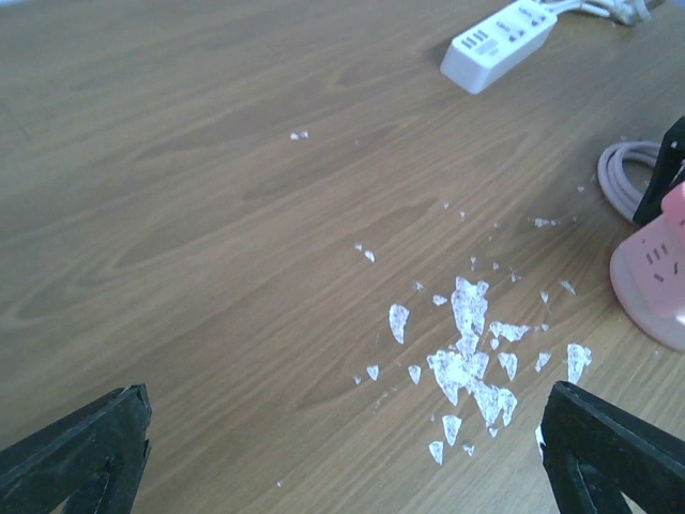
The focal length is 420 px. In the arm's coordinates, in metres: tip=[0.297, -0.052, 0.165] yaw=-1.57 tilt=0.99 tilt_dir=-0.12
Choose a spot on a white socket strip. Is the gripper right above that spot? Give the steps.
White socket strip: at (484, 53)
Spot straight below the gripper: (293, 467)
Error right in the image ~ 0.165 m
Error up in the image ~ 0.358 m
Image right, in the arm's axes = (cos(yaw), sin(yaw)) = (cos(-1.57), sin(-1.57)) = (0.001, -1.000)
Image up, in the arm's axes = (-sin(yaw), cos(yaw)) = (1.000, 0.001)
Move = error right * image right + error up * image up = 0.165 * (0.001, -1.000) + 0.358 * (1.000, 0.001) = (0.358, -0.165) m
Target = tip + move = (0.297, -0.052) + (0.358, -0.165) = (0.655, -0.217) m
Distance to move = sqrt(0.358**2 + (-0.165)**2) = 0.394 m
Lined up (within 0.02 m)? 0.394 >= 0.02, so no
